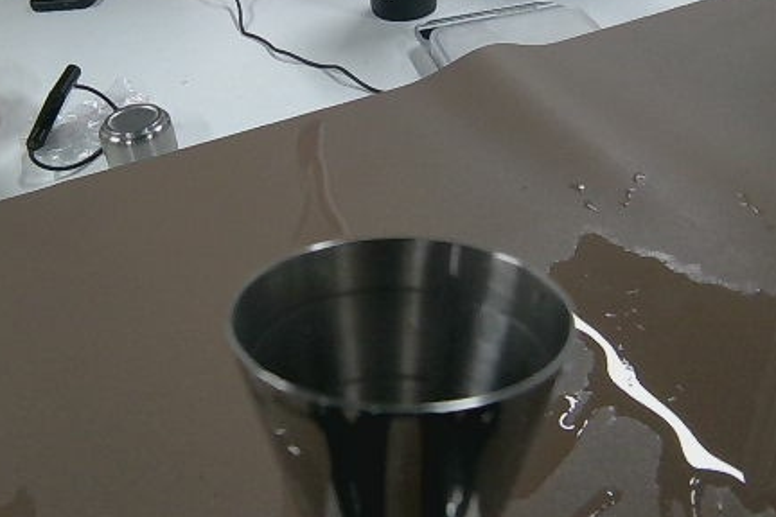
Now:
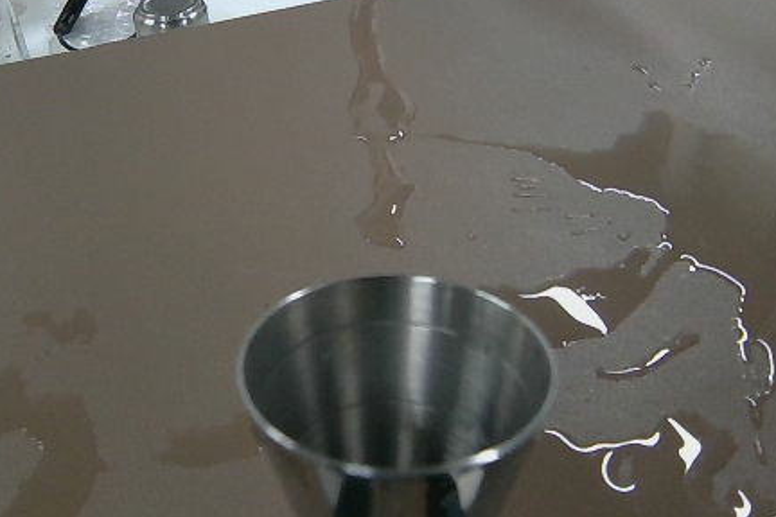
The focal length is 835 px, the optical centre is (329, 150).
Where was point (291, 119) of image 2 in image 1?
[236, 260]
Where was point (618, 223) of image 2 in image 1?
hidden
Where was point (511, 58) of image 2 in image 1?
[451, 180]
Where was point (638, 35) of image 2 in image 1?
[576, 147]
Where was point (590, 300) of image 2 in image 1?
hidden
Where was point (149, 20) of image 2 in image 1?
[115, 138]
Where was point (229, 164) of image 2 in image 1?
[173, 314]
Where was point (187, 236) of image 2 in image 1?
[129, 399]
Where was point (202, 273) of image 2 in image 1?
[141, 442]
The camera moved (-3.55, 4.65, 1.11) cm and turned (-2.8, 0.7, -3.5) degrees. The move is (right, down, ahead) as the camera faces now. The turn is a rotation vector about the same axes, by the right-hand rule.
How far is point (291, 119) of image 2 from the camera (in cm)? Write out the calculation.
Same point in image 1: (236, 260)
Lens distortion: small
Corrected for the turn = (236, 260) rotated by (2.8, -0.7, 3.5) degrees = (221, 213)
Parallax in y = 213 - 119 = 94 px
Pixels from centre = 213 - 150 = 63 px
Depth = (focal length × move down - pixels from centre × move ahead) / parallax = (835 × 4.65 - 63 × 1.11) / 94 = (3882.75 - 69.93) / 94 = 3812.82 / 94 = 40.6 cm
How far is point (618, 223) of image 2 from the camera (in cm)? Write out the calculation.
Same point in image 1: hidden, so can't triangulate
Depth ≈ 33.1 cm
